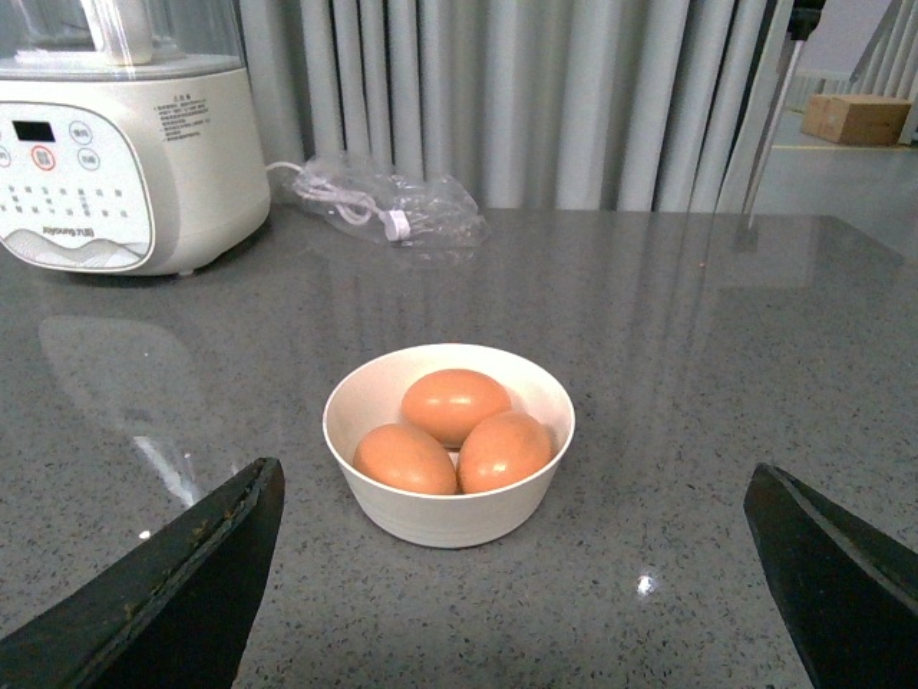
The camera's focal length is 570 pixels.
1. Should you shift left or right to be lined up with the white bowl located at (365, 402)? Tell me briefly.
Looks like left.
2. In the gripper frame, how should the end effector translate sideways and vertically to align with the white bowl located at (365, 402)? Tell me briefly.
Go 5.8 centimeters left and 10.2 centimeters down.
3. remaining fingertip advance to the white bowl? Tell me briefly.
Around 16.8 centimeters to go.
